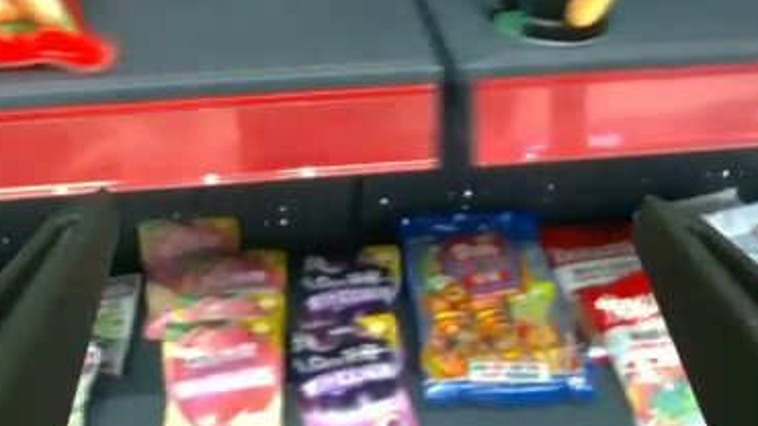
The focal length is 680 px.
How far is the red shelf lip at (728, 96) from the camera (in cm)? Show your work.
True span ≈ 4.0 cm
Endpoints: (726, 63), (732, 147)
Span in the image = sqrt((732 - 726)^2 + (147 - 63)^2) = 84 px
Depth = focal length * true span / span in the image = 680 * 4.0 / 84 = 32.4 cm
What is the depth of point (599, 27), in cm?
32.4
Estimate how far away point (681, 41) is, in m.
0.322
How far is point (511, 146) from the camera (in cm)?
32.1
